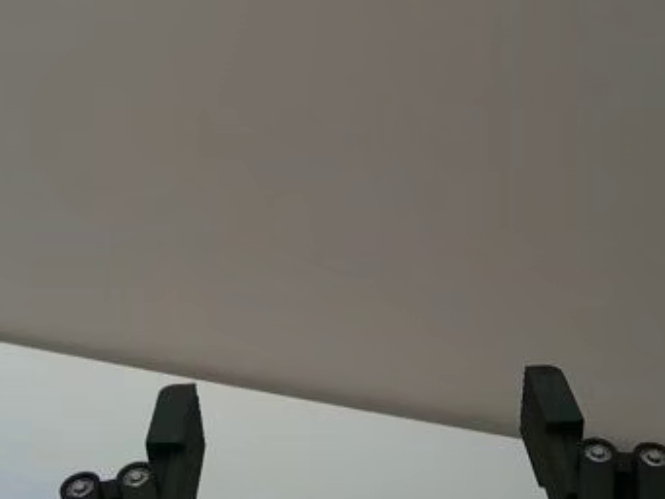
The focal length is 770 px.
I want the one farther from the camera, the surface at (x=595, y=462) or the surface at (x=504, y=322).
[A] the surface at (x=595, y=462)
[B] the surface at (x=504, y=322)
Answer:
[B]
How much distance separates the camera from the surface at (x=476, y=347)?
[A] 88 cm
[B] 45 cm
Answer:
[B]
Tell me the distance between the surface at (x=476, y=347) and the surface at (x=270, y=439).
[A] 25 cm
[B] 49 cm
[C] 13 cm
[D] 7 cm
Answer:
[C]
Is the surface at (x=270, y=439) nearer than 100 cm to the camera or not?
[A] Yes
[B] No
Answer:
[A]
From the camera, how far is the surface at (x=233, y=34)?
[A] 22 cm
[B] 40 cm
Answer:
[B]
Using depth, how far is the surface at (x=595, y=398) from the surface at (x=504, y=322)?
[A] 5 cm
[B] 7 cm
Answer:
[B]
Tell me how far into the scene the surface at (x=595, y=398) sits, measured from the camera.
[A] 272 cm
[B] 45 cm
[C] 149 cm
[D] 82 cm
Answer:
[B]
